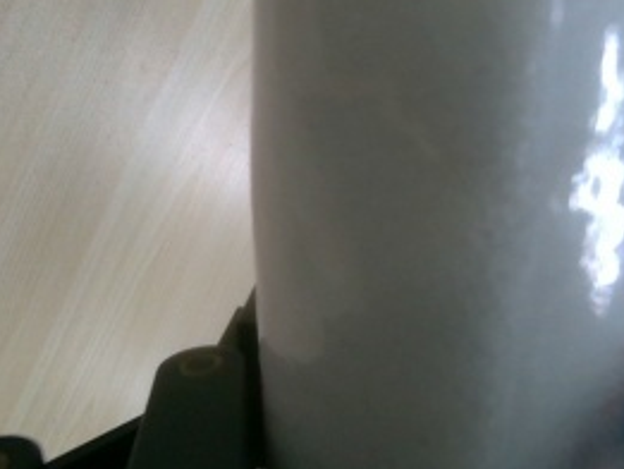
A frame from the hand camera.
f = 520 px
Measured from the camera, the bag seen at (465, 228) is 57 millimeters away.
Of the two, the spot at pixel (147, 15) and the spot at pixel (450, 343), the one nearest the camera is the spot at pixel (450, 343).
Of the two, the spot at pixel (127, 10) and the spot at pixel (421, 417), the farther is the spot at pixel (127, 10).
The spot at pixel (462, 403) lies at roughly 60 millimeters from the camera.
